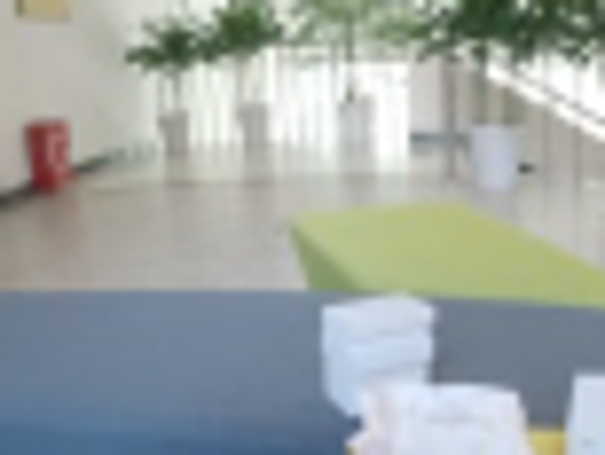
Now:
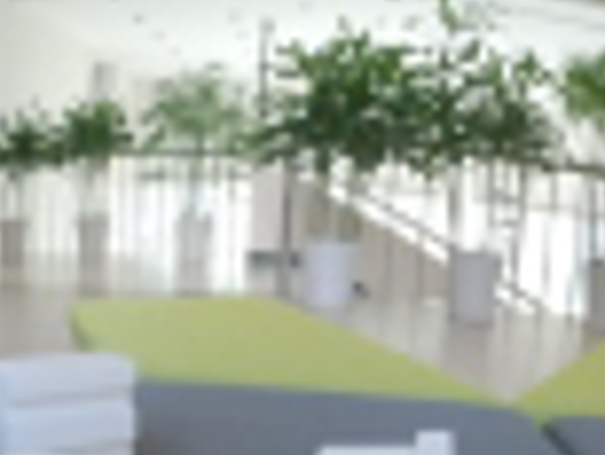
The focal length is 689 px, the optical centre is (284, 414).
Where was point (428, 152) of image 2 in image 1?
[578, 42]
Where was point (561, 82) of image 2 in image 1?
out of view
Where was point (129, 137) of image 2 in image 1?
[280, 29]
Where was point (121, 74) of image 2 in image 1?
out of view
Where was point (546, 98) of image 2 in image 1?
out of view
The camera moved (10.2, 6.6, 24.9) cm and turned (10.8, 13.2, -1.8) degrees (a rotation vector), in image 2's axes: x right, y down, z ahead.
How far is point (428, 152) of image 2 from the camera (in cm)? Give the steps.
Same point in image 1: (578, 42)
Lens distortion: too large to triangulate
Depth by eye: about 375.5 cm
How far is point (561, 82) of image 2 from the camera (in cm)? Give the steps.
Same point in image 1: out of view, so can't triangulate
Depth by eye: about 363.3 cm
